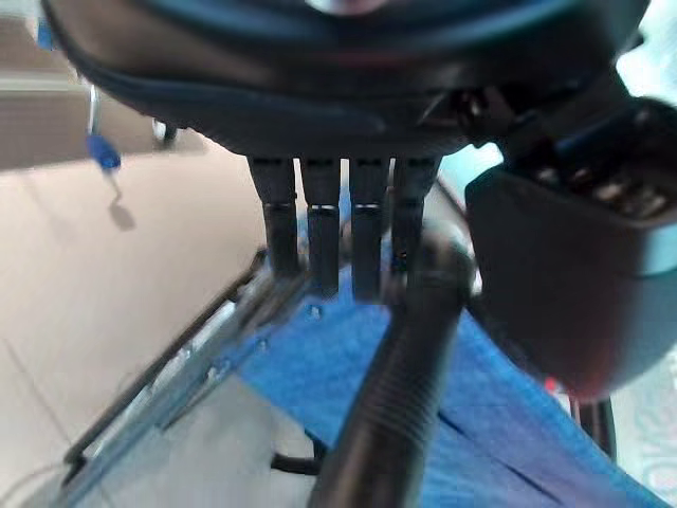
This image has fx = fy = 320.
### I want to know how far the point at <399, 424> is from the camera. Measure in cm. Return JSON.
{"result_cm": 7.5}

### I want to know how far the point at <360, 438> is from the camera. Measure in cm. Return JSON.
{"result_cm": 7.4}

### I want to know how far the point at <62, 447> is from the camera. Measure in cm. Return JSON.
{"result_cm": 54.5}

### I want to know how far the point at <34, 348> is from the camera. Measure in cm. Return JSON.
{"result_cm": 58.3}

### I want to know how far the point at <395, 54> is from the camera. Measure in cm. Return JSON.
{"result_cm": 4.5}

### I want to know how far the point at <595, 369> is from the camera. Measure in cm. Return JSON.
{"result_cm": 5.9}

